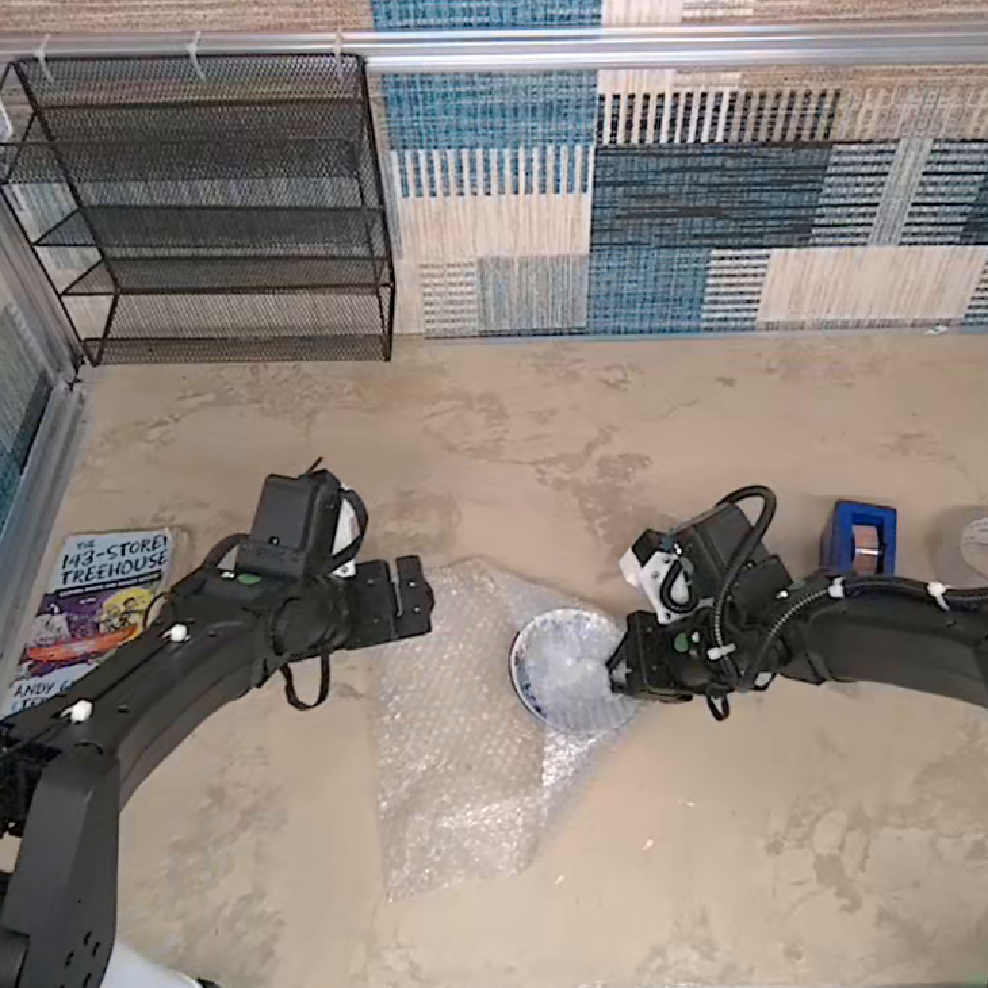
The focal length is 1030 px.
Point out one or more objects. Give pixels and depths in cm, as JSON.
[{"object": "black wire shelf rack", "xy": [180, 207], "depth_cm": 112.1}]
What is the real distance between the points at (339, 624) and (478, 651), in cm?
22.0
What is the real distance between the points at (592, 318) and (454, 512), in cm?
32.6
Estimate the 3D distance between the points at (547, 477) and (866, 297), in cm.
46.5
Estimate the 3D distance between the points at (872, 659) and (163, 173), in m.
0.848
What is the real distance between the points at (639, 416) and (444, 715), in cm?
41.6
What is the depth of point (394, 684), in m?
0.948
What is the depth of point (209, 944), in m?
0.820
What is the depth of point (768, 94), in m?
1.032
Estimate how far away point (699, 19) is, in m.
0.961
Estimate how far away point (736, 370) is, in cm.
121.0
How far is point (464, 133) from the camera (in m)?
1.059
